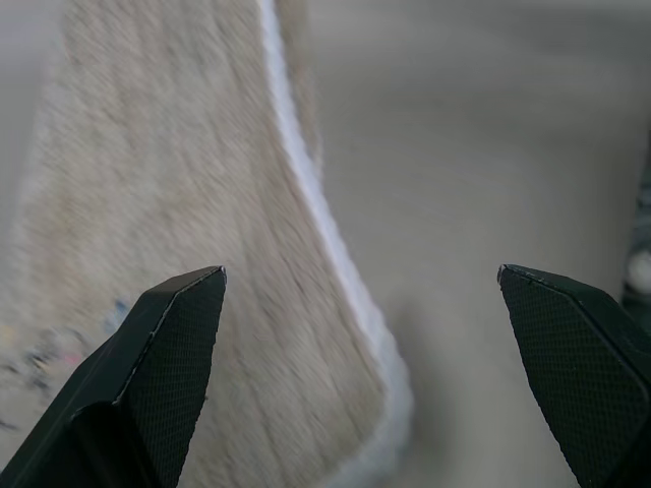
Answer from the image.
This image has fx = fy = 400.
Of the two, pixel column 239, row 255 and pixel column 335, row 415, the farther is pixel column 239, row 255.
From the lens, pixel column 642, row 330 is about 6.5cm away.
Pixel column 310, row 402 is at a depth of 12.3cm.
